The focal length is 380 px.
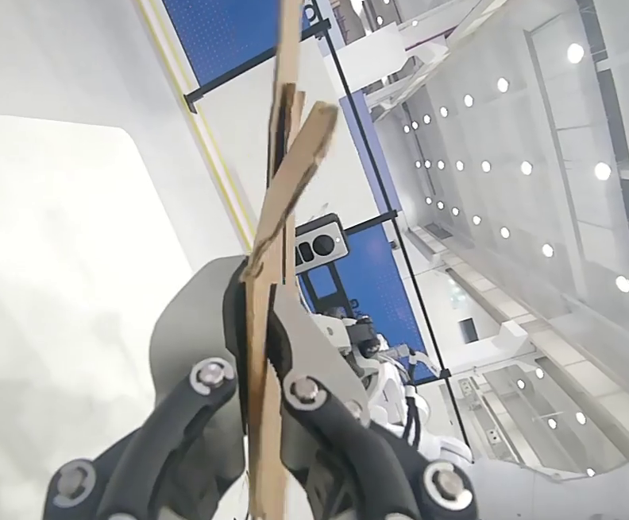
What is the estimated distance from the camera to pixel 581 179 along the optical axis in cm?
471.3

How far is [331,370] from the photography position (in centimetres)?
9.5

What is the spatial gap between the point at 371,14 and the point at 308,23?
403.2 cm

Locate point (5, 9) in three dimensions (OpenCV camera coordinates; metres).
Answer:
(-1.144, -0.949, 1.284)

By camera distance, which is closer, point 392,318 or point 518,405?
point 392,318

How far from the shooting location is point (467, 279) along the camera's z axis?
6745mm

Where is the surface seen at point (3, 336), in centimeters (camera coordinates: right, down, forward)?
(-25.5, 6.2, 27.4)

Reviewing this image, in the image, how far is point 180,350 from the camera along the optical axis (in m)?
0.093

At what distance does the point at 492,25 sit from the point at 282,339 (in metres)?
6.385

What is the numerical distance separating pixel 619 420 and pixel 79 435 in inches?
231.98

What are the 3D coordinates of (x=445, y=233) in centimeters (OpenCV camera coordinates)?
(241.0, -48.2, 746.0)

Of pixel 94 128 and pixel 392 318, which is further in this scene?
pixel 392 318

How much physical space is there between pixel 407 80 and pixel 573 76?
223.2cm

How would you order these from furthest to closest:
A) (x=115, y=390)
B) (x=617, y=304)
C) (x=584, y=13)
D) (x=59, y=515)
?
(x=617, y=304), (x=584, y=13), (x=115, y=390), (x=59, y=515)

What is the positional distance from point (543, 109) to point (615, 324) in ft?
8.858

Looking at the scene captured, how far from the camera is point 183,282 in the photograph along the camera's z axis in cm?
61.4

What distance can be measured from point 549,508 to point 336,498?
58.4 centimetres

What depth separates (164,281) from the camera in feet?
1.823

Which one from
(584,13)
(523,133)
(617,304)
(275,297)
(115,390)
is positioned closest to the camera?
(275,297)

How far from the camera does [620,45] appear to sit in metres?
3.761

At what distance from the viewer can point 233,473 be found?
0.298 feet

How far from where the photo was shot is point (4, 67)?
3.882ft

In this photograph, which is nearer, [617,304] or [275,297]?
[275,297]
